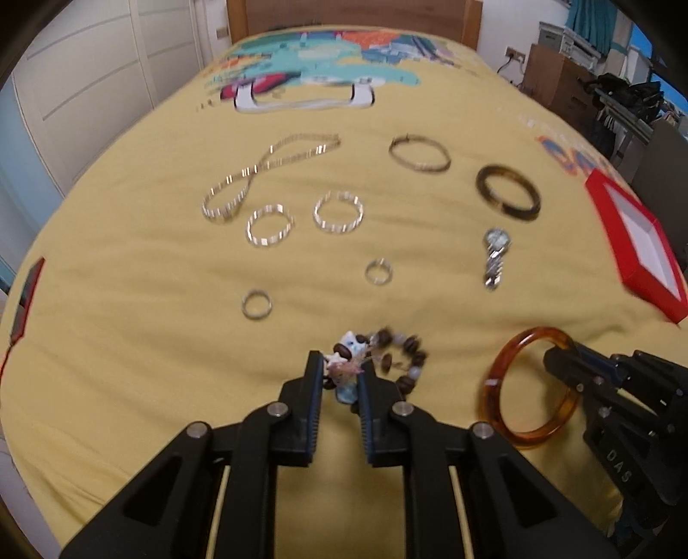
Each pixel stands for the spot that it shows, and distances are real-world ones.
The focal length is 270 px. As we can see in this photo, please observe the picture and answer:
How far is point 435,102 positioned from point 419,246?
339mm

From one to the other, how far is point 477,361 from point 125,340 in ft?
0.821

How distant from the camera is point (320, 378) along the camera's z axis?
0.097 metres

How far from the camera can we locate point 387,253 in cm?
18.5

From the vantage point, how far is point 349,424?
5.13 inches

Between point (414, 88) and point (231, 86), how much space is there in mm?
420

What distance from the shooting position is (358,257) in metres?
0.184

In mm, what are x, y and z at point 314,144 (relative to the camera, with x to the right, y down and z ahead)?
(-28, -159, 257)

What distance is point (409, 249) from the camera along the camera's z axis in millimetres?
186

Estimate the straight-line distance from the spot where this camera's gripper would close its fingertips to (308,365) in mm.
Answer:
30

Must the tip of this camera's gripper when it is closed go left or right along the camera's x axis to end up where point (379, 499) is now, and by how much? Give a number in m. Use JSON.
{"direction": "right", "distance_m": 0.021}

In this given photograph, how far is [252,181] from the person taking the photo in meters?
0.228

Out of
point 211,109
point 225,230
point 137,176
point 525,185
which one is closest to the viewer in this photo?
point 225,230

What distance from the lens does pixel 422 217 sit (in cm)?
20.1

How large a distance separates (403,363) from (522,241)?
0.156 m

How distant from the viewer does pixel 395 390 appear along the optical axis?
91 millimetres

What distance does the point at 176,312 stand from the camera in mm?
163

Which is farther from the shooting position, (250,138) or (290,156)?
(250,138)

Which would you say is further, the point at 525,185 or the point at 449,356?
the point at 525,185

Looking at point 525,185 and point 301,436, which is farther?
point 525,185

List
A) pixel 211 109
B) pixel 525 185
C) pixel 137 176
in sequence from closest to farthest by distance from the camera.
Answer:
pixel 525 185 < pixel 137 176 < pixel 211 109

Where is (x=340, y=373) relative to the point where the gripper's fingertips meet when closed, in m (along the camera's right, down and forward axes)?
(0.000, 0.001, -0.021)

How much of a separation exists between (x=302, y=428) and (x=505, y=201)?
25.4 cm

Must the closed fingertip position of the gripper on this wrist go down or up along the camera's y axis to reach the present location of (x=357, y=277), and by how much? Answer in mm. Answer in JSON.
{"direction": "up", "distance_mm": 43}

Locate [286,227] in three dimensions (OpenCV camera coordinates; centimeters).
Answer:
(-4.2, -4.8, 19.8)

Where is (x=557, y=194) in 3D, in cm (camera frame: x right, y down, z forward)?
(26.2, -11.5, 22.4)

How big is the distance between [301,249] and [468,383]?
14.4cm
